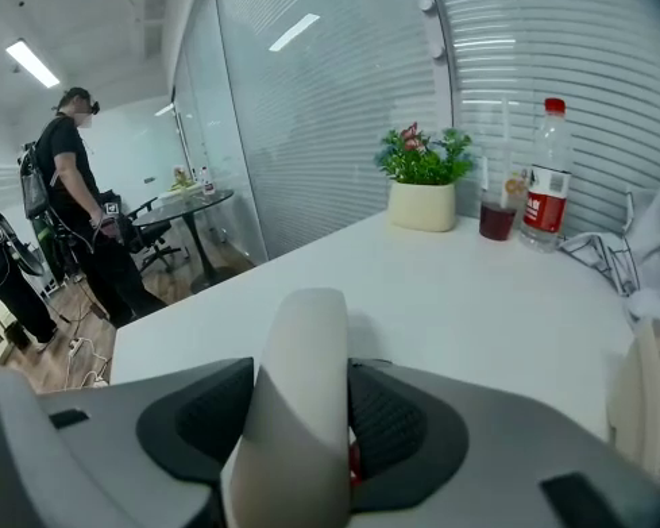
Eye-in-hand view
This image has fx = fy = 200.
From this vantage point, how far off is the spot at pixel x=222, y=400? Measure in centimeters. Roughly is fine. Answer: roughly 7 centimeters
Which is farther from the spot the photo was taken from, the spot at pixel x=126, y=335 or the handset located at x=300, y=363? Answer: the spot at pixel x=126, y=335
Report the depth value at the spot at pixel x=182, y=154. Measure in centimeters. Roughly is fine. Answer: roughly 284 centimeters
